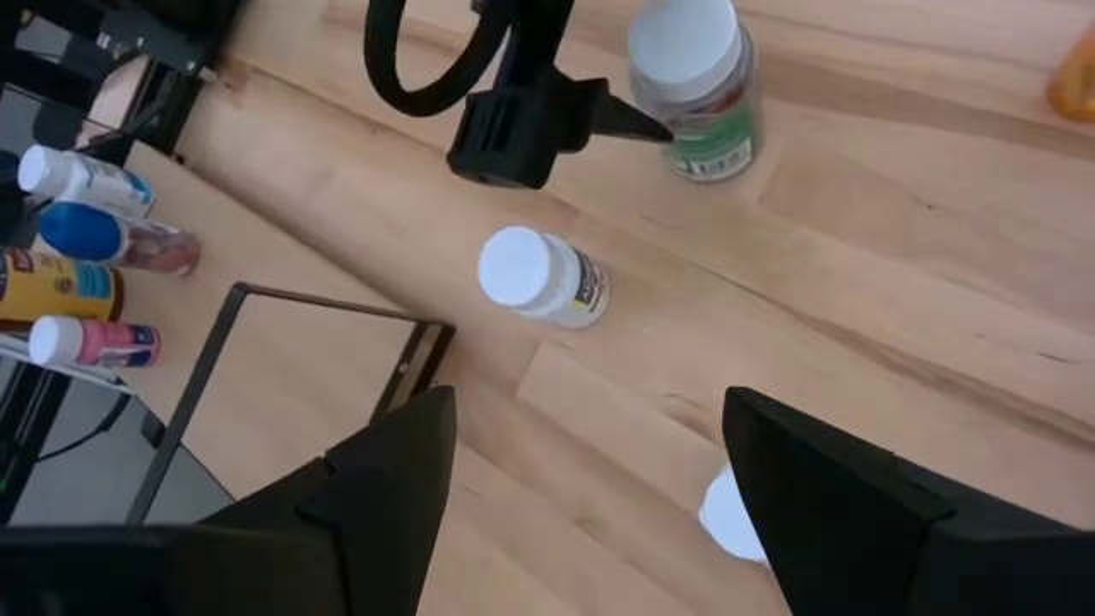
Looking at the picture, what's the actual width of the white bottle @ x=541, y=279?
A) 4.5 centimeters
B) 2.5 centimeters
C) 8.0 centimeters
A
Which object lies further away from the lens, the white bottle @ x=541, y=279 or the cap @ x=681, y=35?
A) the cap
B) the white bottle
B
